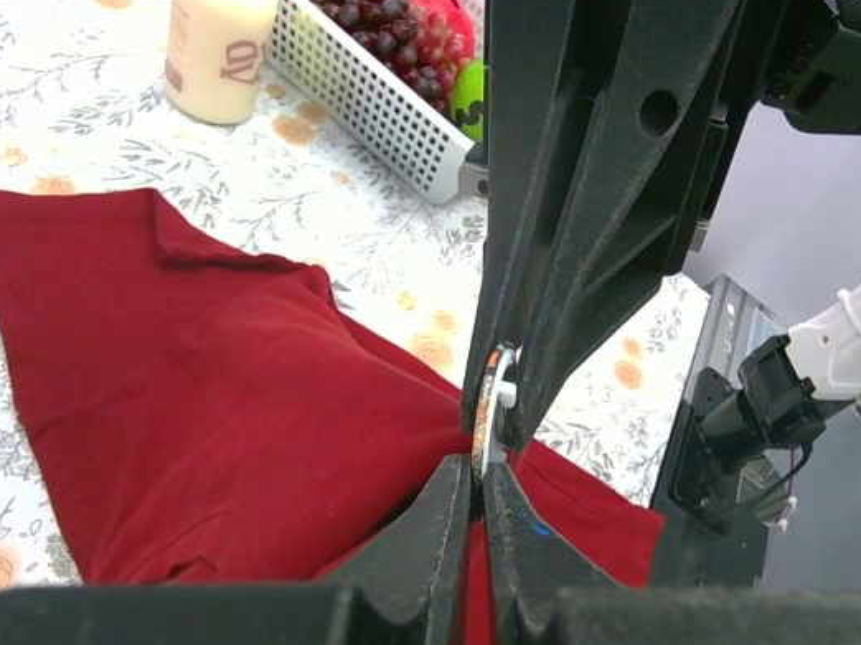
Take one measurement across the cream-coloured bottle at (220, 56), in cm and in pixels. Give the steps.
Actual size ≈ 7.7 cm
Edges: (166, 51), (263, 60)
Size in pixels = sqrt((263 - 166)^2 + (60 - 51)^2) = 97 px
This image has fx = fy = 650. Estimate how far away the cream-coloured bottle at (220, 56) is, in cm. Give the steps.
Depth = focal length * actual size / size in pixels = 650 * 7.7 / 97 = 51.6 cm
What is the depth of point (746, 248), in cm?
82.1
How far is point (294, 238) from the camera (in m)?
0.545
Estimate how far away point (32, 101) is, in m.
0.494
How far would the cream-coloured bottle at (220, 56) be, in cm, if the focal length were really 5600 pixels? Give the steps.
Depth = focal length * actual size / size in pixels = 5600 * 7.7 / 97 = 444.5 cm
